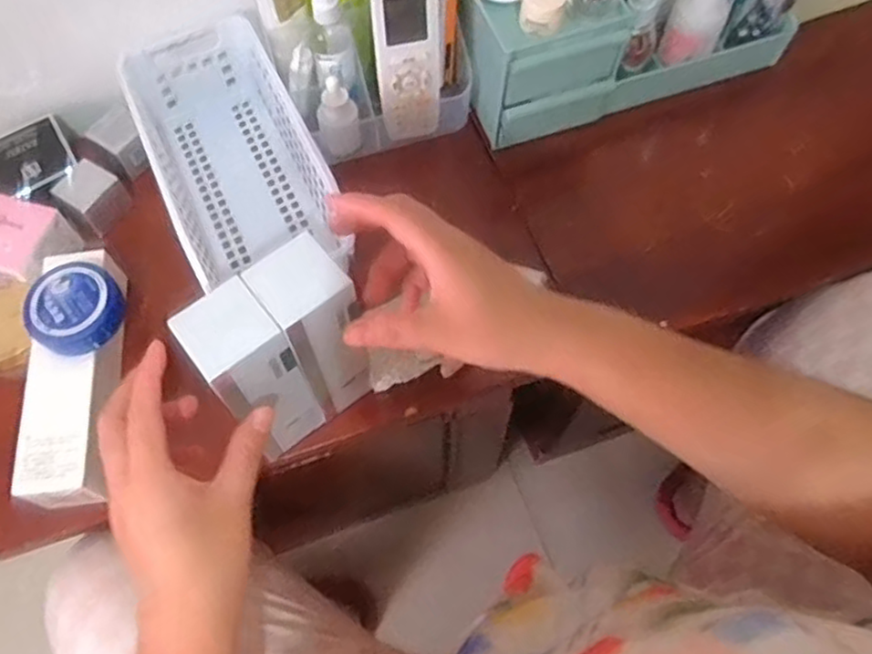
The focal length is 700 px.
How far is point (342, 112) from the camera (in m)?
0.598
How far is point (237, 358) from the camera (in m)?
0.425
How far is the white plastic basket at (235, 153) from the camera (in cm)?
61.2
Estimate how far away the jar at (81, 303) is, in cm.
52.4
